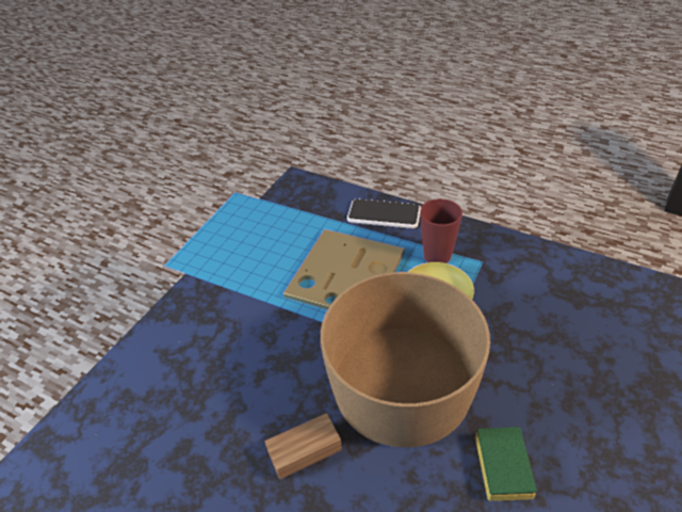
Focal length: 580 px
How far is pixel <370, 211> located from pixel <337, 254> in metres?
0.144 metres
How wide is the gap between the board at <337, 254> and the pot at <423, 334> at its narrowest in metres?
0.025 metres
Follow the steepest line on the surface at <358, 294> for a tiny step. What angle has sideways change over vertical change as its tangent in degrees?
3 degrees
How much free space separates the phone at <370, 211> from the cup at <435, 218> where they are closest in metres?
0.063 metres
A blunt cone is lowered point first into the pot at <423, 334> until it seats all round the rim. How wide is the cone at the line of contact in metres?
0.228 metres
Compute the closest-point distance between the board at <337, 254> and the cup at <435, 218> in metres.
0.036 metres
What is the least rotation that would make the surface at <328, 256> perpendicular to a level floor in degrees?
90 degrees
